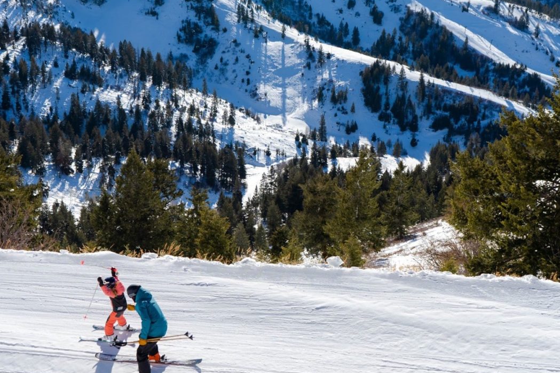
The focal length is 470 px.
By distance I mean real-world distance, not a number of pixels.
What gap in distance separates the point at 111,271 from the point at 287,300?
13.3ft

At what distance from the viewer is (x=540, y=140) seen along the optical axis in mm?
14668

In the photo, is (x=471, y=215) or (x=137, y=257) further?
(x=471, y=215)

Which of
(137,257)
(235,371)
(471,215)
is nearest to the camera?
(235,371)

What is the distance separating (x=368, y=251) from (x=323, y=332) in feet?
73.4

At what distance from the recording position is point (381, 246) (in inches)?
1342

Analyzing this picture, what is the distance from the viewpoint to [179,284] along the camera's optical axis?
39.9 ft

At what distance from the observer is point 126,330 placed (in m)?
10.1

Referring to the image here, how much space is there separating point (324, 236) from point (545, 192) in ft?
76.2

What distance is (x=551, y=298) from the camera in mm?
11296

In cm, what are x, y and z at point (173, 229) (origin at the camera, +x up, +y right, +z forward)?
(-259, -664, 2967)

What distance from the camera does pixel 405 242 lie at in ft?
130

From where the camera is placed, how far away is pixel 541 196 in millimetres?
15264

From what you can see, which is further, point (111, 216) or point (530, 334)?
point (111, 216)

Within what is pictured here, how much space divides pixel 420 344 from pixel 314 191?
98.6 feet

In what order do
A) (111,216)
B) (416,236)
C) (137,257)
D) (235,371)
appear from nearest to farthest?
1. (235,371)
2. (137,257)
3. (111,216)
4. (416,236)

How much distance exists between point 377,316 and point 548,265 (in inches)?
276

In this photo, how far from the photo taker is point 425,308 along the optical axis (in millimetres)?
11073

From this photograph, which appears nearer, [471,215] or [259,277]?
[259,277]

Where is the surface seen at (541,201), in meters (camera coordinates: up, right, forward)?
(-0.44, 8.35, 15.37)

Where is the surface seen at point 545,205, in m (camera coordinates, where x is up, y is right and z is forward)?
(-0.56, 8.44, 15.30)

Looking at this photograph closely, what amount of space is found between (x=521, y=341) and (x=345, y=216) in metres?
20.7

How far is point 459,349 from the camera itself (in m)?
9.75
